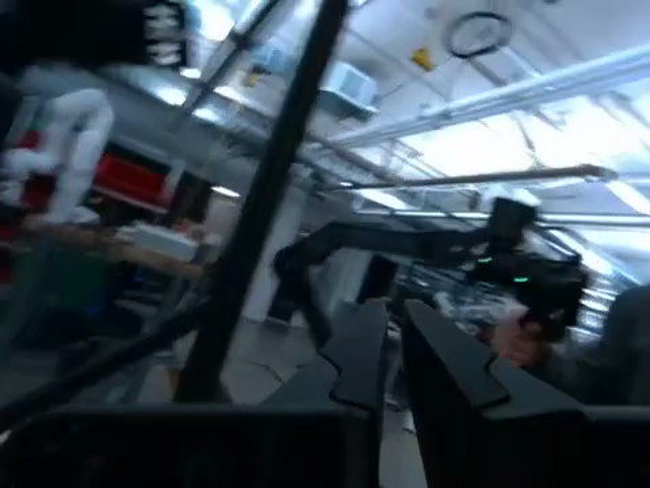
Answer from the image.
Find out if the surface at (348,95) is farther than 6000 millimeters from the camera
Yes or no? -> No
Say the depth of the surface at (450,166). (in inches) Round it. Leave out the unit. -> 177
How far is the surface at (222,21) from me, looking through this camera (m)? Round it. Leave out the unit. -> 3.07
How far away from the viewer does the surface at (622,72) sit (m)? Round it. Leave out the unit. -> 2.37
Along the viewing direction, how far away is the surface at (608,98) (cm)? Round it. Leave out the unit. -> 296
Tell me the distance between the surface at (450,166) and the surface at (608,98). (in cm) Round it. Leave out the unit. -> 171
